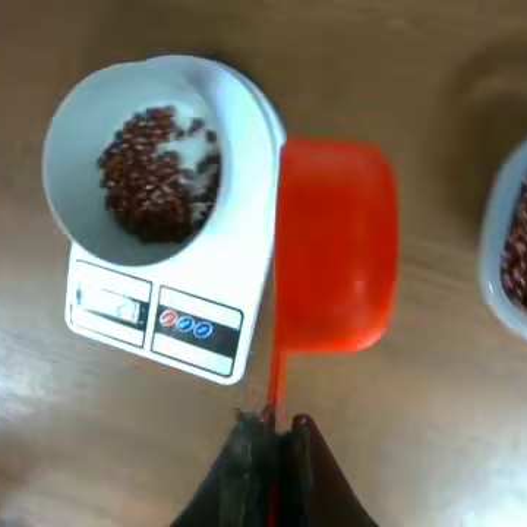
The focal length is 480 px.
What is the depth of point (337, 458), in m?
0.355
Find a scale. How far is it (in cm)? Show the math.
Pixel: (167, 308)
Endpoints: (141, 354), (174, 56)
Size in pixels = √((174 - 141)² + (354 - 56)²) = 300 px
Real size ≈ 21.9 cm
Depth = focal length · real size / size in pixels = 480 · 21.9 / 300 = 35.0 cm
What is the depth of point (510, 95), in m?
0.308
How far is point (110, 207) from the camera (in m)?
0.322
